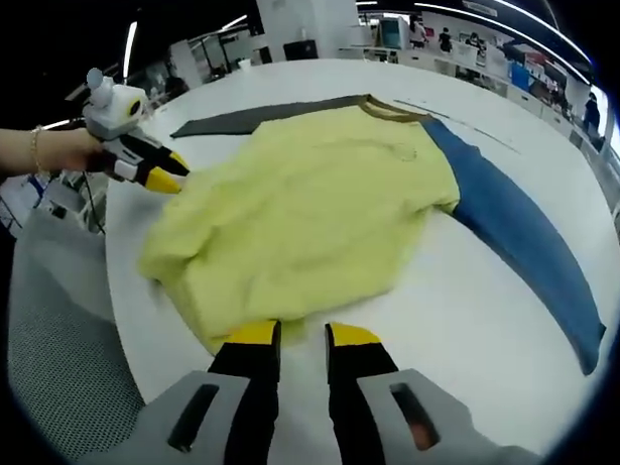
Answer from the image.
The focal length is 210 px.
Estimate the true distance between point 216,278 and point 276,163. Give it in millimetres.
139mm
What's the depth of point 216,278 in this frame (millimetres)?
148mm
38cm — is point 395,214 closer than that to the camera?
Yes
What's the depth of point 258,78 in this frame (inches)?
28.6in
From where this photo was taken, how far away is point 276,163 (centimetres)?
22.5cm
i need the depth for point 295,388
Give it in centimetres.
10.5cm
